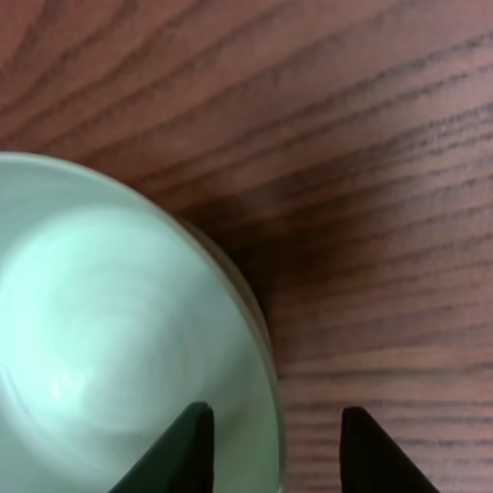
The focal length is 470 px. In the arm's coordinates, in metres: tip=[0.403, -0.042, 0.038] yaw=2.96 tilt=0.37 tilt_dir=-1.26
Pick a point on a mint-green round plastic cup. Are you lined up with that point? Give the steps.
Mint-green round plastic cup: at (38, 315)
Going straight down, the gripper lands at: (305, 351)
Gap right in the picture ≈ -0.084 m
Gap up in the picture ≈ 0.008 m
Picture right, in the arm's axes = (cos(yaw), sin(yaw)) = (cos(2.96), sin(2.96)) = (-0.984, 0.181)
Picture up, in the arm's axes = (-sin(yaw), cos(yaw)) = (-0.181, -0.984)
Move = gap right * picture right + gap up * picture up = -0.084 * (-0.984, 0.181) + 0.008 * (-0.181, -0.984) = (0.081, -0.023) m
New position = tip + move = (0.403, -0.042) + (0.081, -0.023) = (0.484, -0.065) m
Distance to move = sqrt(0.081^2 + (-0.023)^2) = 0.084 m
Lined up (within 0.02 m)? 0.084 >= 0.02, so no
